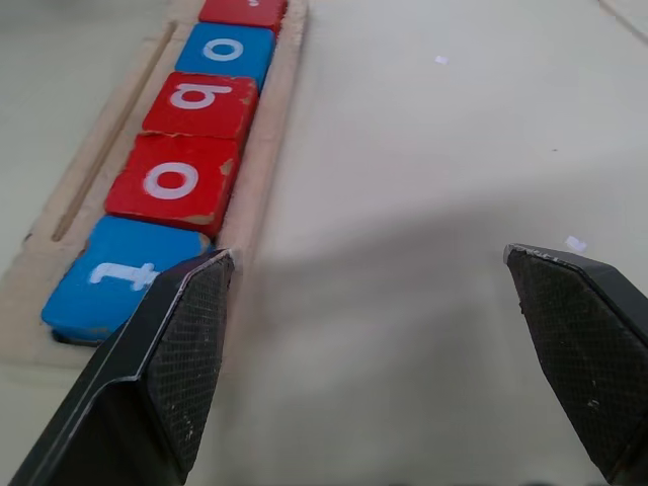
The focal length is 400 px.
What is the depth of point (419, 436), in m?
0.088
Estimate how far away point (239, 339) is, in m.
0.097
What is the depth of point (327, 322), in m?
0.101
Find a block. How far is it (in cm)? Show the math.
Position in the image: (106, 282)
Edges: (50, 325), (161, 227)
Size in pixels = √((161 − 50)² + (325 − 227)²) = 148 px
True size ≈ 3.2 cm
Depth = focal length × true size / size in pixels = 400 × 3.2 / 148 = 8.6 cm
